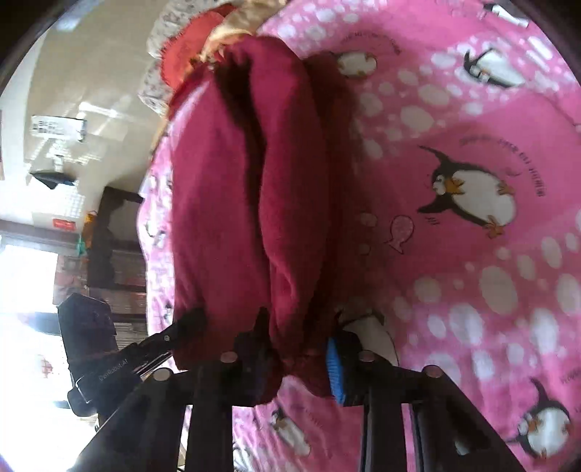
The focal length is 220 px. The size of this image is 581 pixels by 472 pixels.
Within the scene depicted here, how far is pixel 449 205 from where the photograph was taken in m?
0.083

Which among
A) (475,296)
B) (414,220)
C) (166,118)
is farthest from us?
(166,118)

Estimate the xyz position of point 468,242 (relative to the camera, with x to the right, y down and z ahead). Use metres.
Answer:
(0.078, -0.007, 0.077)

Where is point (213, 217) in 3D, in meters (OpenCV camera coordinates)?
(-0.057, -0.029, 0.154)

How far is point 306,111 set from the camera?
0.082 meters

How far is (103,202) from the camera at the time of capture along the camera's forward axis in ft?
3.878

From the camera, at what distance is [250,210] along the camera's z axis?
124 mm

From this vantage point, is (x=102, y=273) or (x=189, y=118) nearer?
(x=189, y=118)

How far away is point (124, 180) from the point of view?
4.174ft

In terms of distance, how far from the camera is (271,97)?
0.316ft

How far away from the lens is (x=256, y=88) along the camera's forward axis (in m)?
0.104

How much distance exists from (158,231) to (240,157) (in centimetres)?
29.7

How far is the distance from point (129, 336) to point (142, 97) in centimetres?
206.8

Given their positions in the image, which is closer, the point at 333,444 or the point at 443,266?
the point at 443,266

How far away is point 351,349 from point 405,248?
5.3 cm

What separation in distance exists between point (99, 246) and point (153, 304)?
132.7 centimetres

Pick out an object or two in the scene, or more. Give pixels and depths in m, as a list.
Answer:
- bedsheet (454,254): 0.081 m
- garment (225,203): 0.143 m

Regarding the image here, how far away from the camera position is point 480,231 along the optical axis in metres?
0.072
